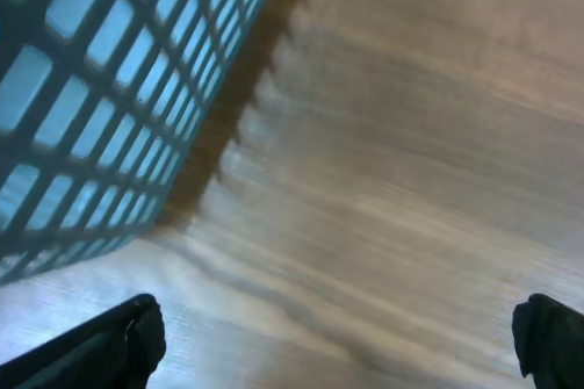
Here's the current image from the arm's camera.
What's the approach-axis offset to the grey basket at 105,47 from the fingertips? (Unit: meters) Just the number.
0.088

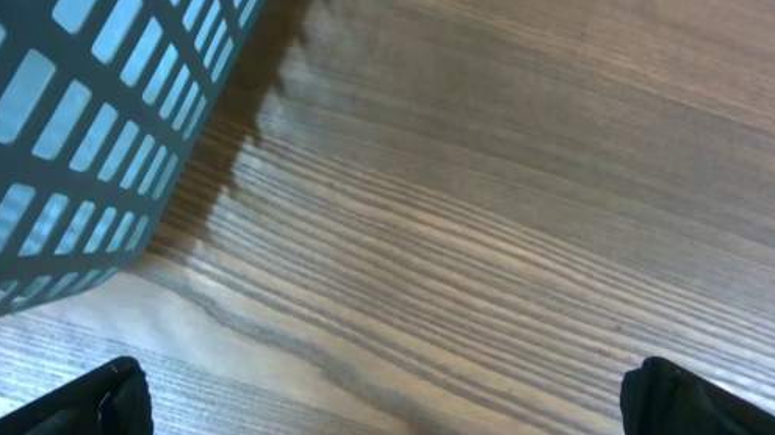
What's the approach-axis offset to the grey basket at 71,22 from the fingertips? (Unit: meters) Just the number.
0.086

